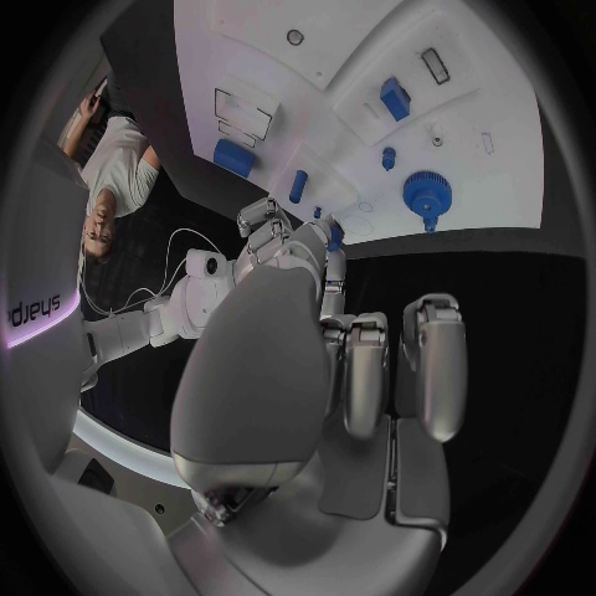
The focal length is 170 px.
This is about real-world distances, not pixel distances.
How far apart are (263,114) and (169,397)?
1223 mm

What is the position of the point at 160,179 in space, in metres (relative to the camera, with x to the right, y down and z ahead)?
(-0.975, -0.678, 0.819)

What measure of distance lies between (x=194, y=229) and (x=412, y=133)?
1.259 metres

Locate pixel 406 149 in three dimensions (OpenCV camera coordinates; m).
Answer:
(0.104, -0.119, 0.121)

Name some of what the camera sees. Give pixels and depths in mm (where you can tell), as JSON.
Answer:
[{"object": "board", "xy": [497, 75]}, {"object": "blue block", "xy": [396, 98]}, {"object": "blue gear", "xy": [426, 194], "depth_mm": 136}, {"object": "small blue stud", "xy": [388, 157], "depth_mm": 131}]

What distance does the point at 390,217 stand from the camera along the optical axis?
0.233 m

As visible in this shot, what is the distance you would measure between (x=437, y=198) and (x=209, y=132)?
30.7 centimetres

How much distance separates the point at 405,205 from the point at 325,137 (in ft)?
0.424

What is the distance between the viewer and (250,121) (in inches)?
5.38

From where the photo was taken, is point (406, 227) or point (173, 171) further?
point (173, 171)

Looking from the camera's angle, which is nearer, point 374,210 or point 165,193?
point 374,210

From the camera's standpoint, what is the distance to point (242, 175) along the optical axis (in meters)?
0.216

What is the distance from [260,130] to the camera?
0.146 meters

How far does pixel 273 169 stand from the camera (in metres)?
0.235

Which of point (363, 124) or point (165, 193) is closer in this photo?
point (363, 124)

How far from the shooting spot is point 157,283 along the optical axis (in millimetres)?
928

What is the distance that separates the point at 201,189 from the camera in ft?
1.264

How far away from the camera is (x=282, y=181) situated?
23.9 centimetres
